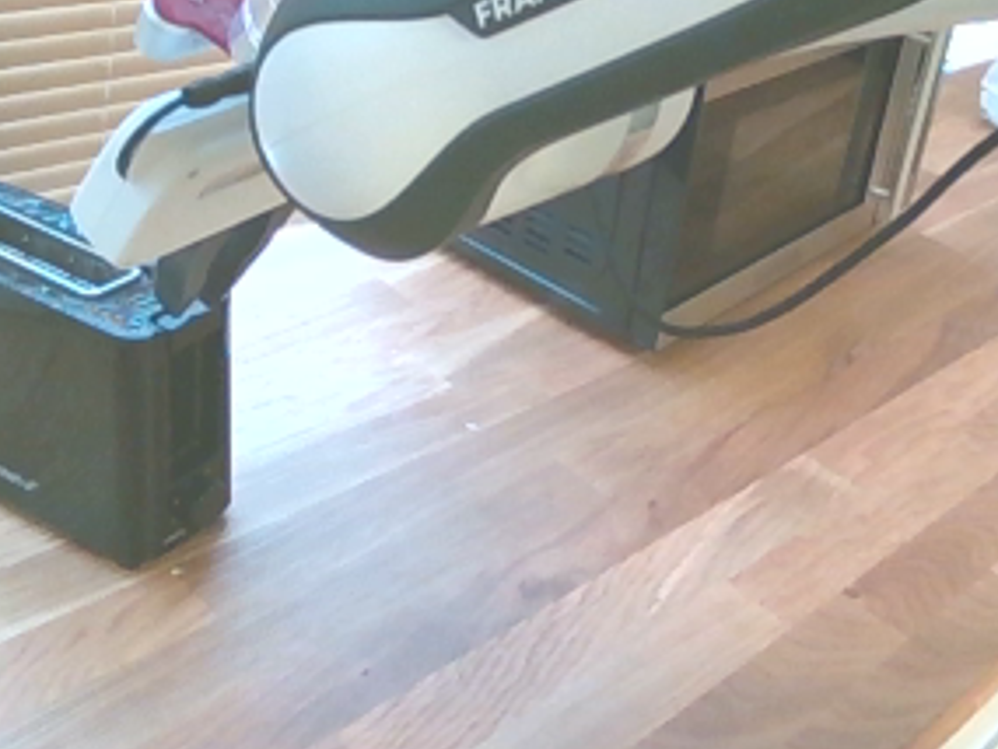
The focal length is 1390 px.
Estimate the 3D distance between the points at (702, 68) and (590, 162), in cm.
12.2
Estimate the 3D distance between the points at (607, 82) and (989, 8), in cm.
10.8
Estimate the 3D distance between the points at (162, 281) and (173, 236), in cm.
10.9
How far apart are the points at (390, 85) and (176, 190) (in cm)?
17.5
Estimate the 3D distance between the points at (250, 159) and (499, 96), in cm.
21.9
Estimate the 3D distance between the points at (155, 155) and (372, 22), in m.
0.167
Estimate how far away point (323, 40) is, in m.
0.436
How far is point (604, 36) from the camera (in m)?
0.397
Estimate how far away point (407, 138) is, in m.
0.429
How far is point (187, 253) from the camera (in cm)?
66.7
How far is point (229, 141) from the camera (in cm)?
56.4
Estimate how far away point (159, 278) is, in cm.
69.5
